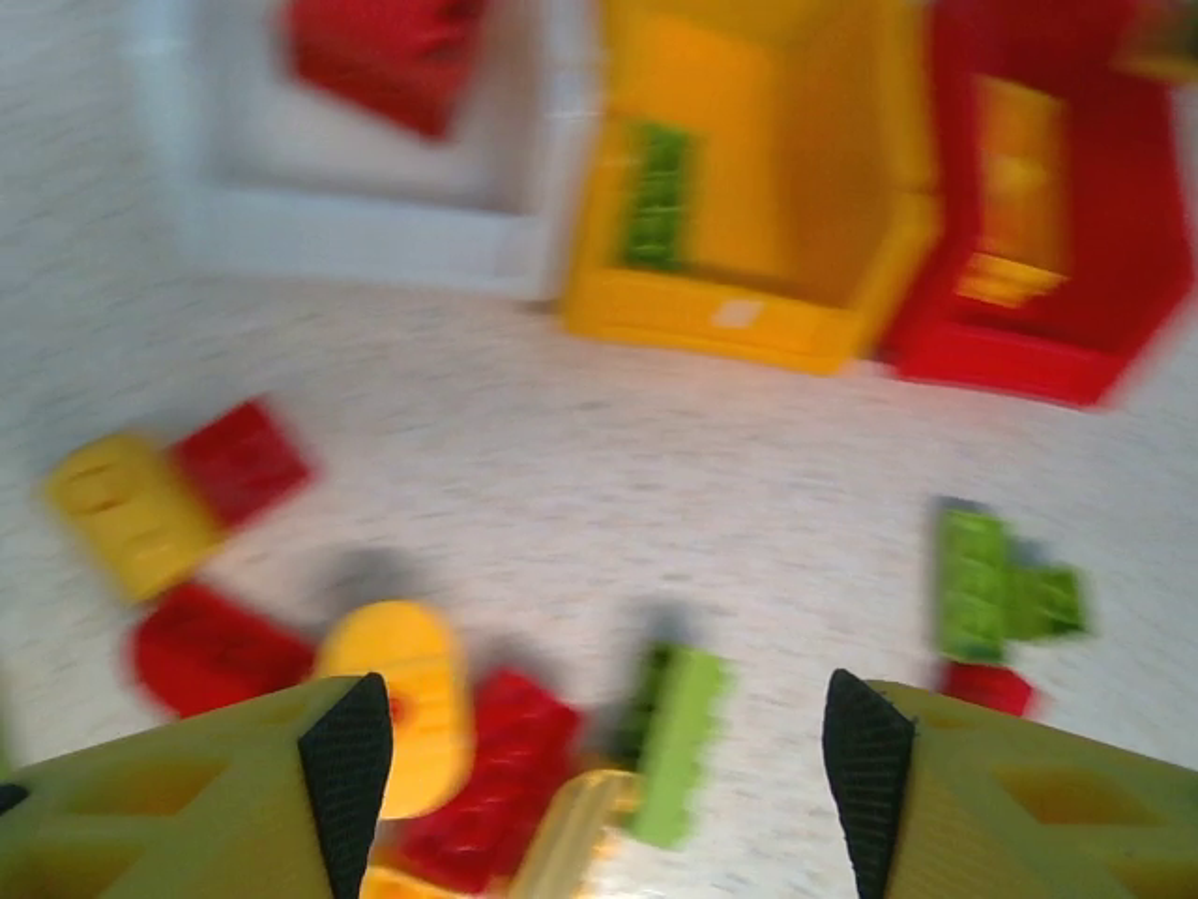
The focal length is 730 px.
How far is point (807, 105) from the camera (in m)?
0.317
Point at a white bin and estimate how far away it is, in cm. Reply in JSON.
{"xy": [358, 235], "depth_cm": 23.0}
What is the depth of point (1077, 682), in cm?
33.9
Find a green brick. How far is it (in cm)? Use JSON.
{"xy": [674, 742], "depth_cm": 24.1}
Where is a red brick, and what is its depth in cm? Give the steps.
Pixel: (384, 57)
Edges: (292, 71), (470, 71)
Span in the image = 470 - 292 = 178 px
True span ≈ 6.5 cm
Distance = focal length · true span / span in the image = 730 · 6.5 / 178 = 26.7 cm
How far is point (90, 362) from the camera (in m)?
0.235
